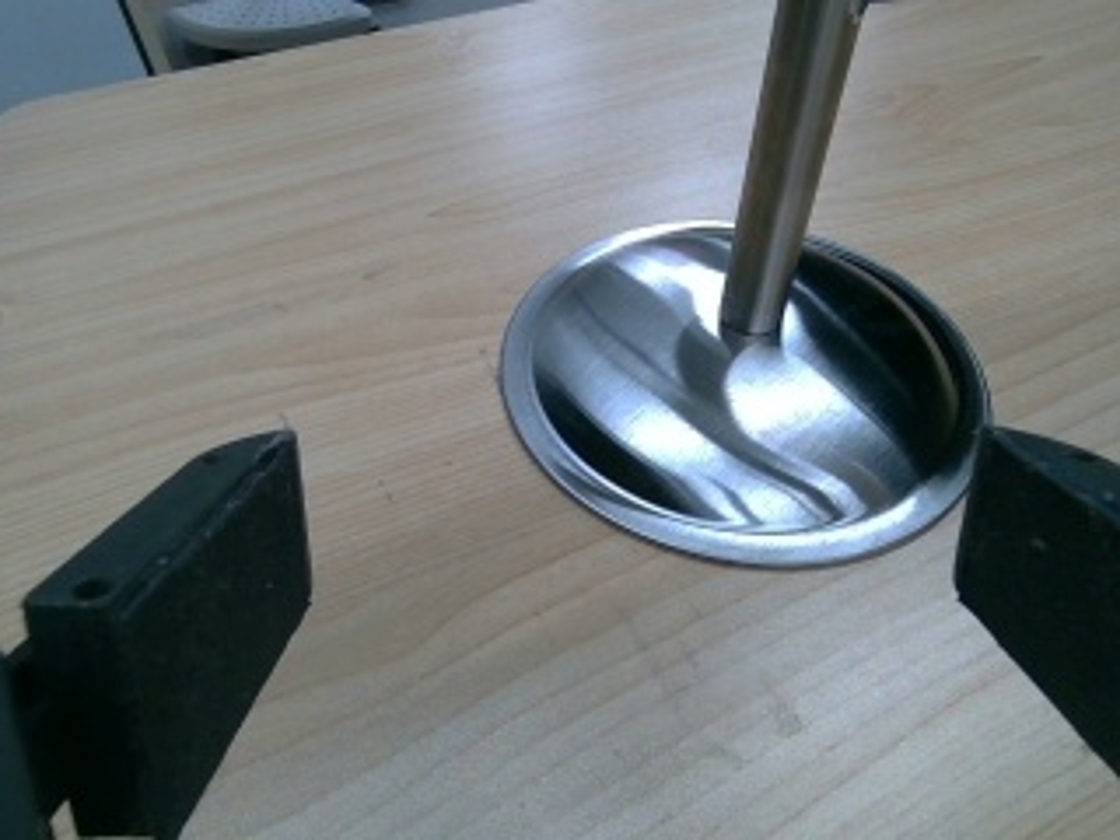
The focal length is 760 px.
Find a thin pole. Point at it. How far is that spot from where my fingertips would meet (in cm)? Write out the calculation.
Where the fingertips would meet: at (615, 470), depth ≈ 11.4 cm
Thin pole: at (792, 103), depth ≈ 17.2 cm
Forward = object depth - fingertip depth = 17.2 - 11.4 = 5.8 cm
Right of the fingertips ≈ 4.5 cm
Down from the fingertips ≈ -7.9 cm
Distance = √(forward² + right² + down²) = √(5.8² + 4.5² + (-7.9)²) = 10.8 cm
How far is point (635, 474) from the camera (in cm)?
20.6
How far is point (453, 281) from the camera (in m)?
0.270
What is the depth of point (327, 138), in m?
0.338
